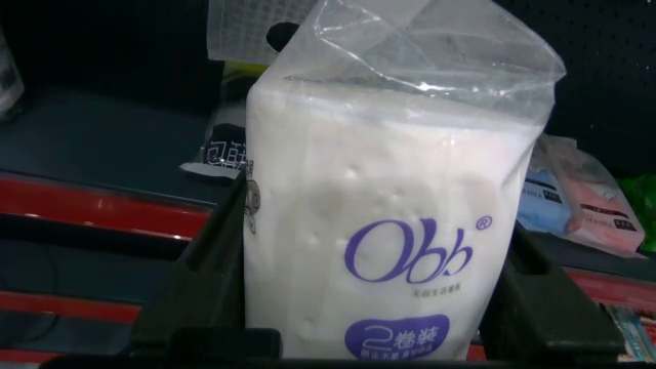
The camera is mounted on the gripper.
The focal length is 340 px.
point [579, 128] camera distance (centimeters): 61.5
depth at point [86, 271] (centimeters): 66.6
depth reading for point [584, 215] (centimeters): 44.5
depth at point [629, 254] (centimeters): 46.0
